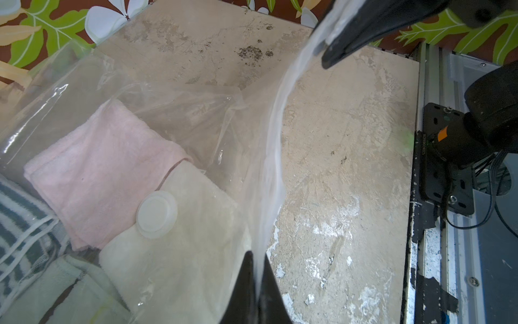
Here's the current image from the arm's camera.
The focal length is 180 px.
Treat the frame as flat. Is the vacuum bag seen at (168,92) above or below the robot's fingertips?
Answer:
above
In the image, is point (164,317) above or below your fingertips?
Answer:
below
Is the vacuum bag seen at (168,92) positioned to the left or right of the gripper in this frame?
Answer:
left
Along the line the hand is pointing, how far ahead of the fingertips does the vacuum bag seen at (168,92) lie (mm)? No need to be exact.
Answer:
around 322 mm
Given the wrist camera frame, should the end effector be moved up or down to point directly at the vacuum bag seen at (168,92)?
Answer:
up
